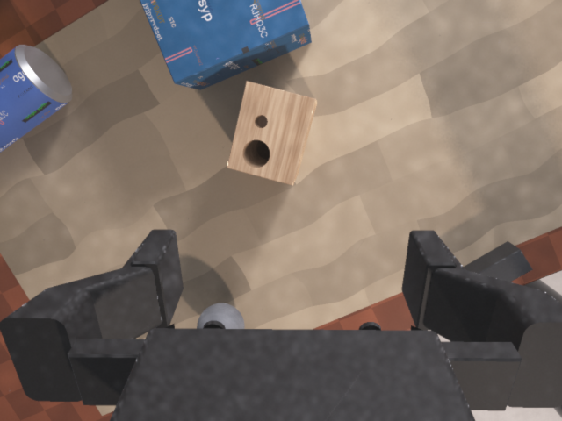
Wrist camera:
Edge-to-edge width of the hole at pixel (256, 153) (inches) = 0.8
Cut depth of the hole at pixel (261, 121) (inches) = 0.4
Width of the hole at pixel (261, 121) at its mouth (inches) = 0.4
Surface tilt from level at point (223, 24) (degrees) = 0
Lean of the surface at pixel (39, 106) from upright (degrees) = 31
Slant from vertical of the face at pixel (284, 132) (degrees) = 90
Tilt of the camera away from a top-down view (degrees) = 13
